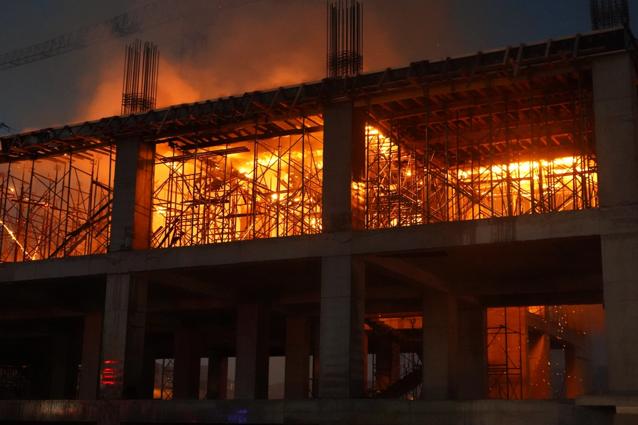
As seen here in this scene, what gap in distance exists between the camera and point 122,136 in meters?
31.5

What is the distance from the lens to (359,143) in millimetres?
27465

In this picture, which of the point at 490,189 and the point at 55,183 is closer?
the point at 490,189

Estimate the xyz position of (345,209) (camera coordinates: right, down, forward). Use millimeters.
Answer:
(825, -105, 26503)

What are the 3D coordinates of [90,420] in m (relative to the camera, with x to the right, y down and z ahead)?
(-7.81, 7.10, 28.74)

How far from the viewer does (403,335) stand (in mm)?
43387

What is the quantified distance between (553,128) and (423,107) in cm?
594

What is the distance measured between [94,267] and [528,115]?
16.5m

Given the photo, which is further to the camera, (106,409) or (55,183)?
(55,183)

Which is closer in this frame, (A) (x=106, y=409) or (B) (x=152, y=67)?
(A) (x=106, y=409)

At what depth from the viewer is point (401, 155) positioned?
114 ft

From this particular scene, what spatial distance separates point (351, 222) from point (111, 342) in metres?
9.57

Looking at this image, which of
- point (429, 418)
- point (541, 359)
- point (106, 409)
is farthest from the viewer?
point (541, 359)

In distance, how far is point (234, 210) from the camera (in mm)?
37080

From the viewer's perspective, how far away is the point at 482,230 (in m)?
24.3

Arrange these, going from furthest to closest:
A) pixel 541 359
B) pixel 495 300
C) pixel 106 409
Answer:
pixel 541 359 → pixel 495 300 → pixel 106 409

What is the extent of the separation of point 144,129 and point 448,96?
11.1 m

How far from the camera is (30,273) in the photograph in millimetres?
31002

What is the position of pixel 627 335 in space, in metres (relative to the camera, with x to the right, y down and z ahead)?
(8.02, 3.19, 21.87)

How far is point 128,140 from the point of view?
31431 millimetres

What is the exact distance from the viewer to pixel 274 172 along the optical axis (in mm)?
39922

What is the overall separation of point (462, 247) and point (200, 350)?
23109 millimetres

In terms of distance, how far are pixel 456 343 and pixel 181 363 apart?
15.6m
